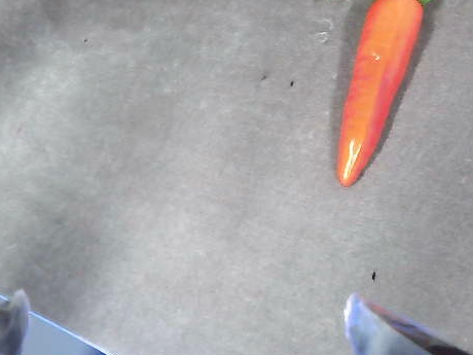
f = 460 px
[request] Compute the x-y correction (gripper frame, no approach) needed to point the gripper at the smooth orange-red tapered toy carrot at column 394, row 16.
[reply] It's 14.2 cm to the right and 8.6 cm up.
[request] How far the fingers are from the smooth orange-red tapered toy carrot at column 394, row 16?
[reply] 28.9 cm in a straight line.
